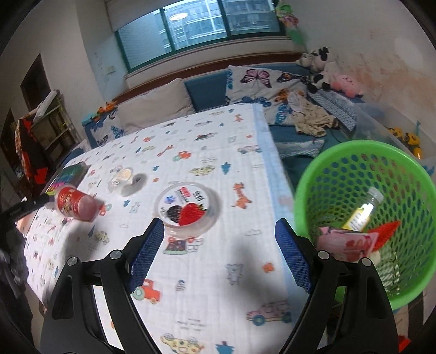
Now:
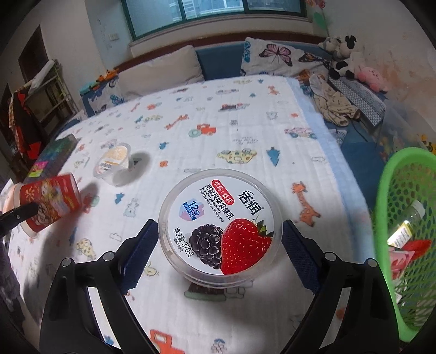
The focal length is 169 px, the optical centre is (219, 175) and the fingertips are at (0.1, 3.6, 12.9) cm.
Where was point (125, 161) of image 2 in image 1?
[130, 179]
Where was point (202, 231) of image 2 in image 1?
[173, 208]
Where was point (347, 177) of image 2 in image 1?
[278, 175]
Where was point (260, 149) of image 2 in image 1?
[218, 164]
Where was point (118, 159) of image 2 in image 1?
[125, 177]
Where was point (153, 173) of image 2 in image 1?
[149, 186]
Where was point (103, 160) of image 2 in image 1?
[115, 179]
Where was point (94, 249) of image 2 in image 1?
[108, 236]
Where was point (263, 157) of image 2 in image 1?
[218, 170]
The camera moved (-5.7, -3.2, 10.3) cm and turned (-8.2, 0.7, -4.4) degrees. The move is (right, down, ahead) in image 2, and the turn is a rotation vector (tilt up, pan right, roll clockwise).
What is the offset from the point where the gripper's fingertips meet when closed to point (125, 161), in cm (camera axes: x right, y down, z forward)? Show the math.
Same point in image 1: (130, 179)
Lens distortion: too large to triangulate
Depth ≈ 20.1 cm
Right of the camera ≈ -12.6 cm
Down from the camera ≈ -1.9 cm
From the fingertips = (right, down, depth) − fingertips = (-12.6, -1.9, 20.1) − (0.1, 3.6, 12.9) = (-12.7, -5.5, 7.2) cm
Would closing now pinch that exact spot? no
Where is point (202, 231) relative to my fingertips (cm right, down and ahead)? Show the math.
Same point in image 1: (173, 208)
Lens distortion: small
Without the rotation = (173, 208) rotated by (8.2, -0.7, 4.4) degrees = (170, 180)
Parallax in y = 180 − 231 = -51 px
Pixels from centre = 180 − 175 = 5 px
Depth = (focal length × move down − pixels from centre × move ahead) / parallax = (169 × (-3.2) − 5 × 10.3) / (-51) = (-540.8 − 51.5) / (-51) = -592.3 / (-51) = 11.6 cm
Right of the camera ≈ -1.2 cm
Down from the camera ≈ 4.0 cm
From the fingertips = (right, down, depth) − fingertips = (-1.2, 4.0, 11.6) − (0.1, 3.6, 12.9) = (-1.3, 0.4, -1.3) cm
Would closing now pinch that exact spot? yes
